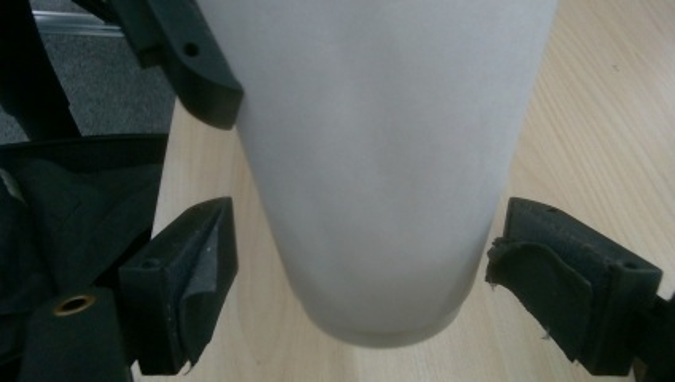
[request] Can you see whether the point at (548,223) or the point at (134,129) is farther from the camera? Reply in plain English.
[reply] The point at (134,129) is further.
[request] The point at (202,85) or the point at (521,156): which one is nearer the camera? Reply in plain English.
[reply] The point at (202,85), it seems.
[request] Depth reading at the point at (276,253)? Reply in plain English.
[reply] Looks like 19.6 cm.
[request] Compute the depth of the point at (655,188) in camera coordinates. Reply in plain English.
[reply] I'd say 25.9 cm.
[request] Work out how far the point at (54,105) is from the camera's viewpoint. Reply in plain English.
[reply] The point at (54,105) sits about 40.4 cm away.
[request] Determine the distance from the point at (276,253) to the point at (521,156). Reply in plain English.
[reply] About 19.1 cm, straight-line.
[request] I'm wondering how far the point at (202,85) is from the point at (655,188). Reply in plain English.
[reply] They're about 33.1 cm apart.
